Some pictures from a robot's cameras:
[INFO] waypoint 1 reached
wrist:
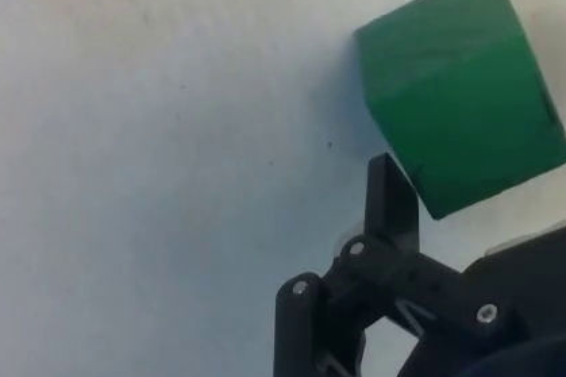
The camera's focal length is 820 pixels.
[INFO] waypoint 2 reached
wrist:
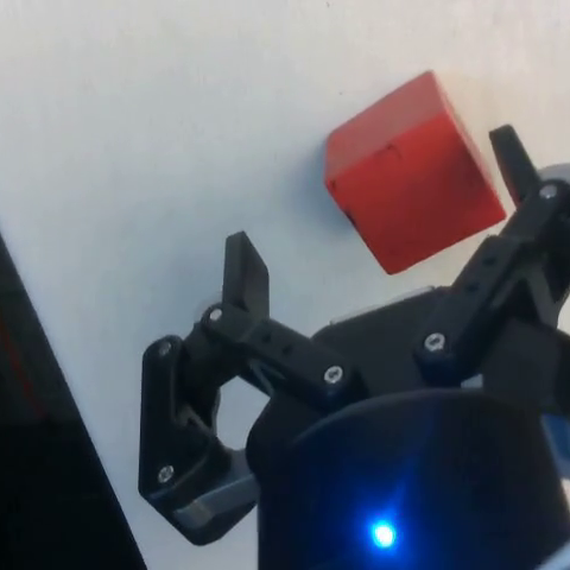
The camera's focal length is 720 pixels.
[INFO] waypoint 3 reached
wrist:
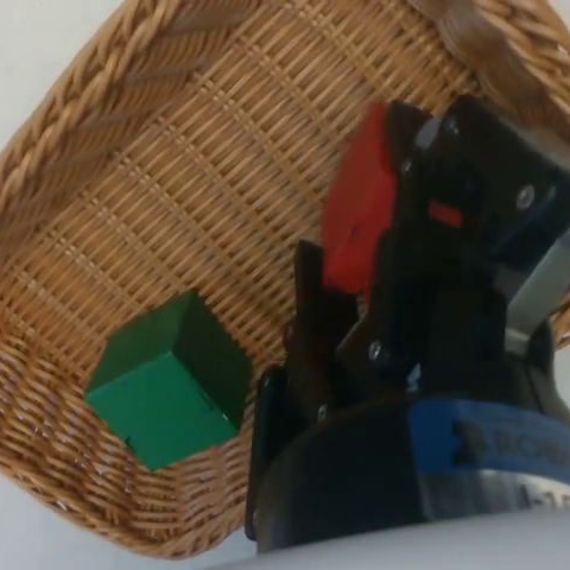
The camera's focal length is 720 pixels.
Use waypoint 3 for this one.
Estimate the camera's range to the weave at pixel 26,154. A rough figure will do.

Roughly 26 centimeters from the viewpoint.

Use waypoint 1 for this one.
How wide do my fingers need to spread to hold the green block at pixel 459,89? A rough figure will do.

That'd be about 5 centimeters.

